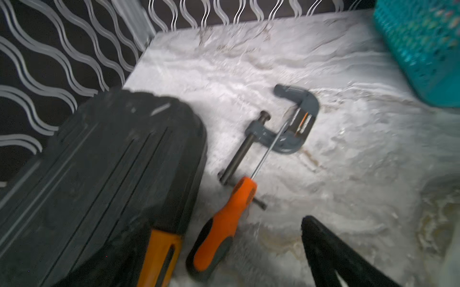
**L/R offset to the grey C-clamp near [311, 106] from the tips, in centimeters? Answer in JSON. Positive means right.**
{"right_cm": 10.4}

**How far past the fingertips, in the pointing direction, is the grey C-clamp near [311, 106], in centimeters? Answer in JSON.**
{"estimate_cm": 12.9}

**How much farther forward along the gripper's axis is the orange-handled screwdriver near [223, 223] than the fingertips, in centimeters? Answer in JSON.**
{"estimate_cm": 2.4}

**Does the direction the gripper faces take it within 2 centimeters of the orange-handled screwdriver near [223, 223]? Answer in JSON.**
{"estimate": false}

